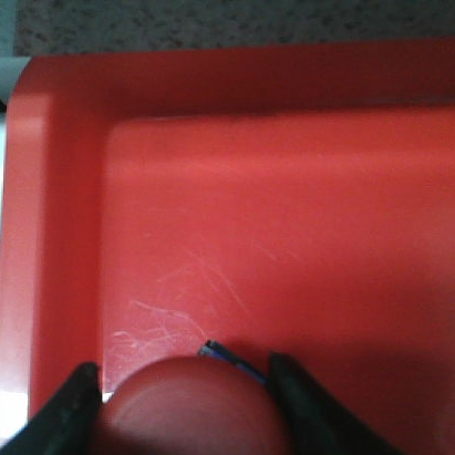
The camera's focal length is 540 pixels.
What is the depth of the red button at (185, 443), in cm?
9.1
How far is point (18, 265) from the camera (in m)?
0.160
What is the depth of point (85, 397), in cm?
9.6
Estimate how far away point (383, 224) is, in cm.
18.3
